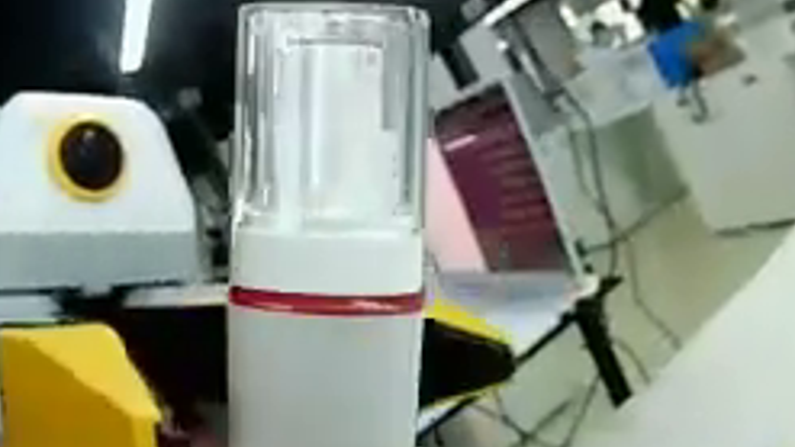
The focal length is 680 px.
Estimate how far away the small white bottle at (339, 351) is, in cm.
9.7
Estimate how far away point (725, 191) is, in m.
2.690
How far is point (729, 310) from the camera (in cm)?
71.3
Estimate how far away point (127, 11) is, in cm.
406.7
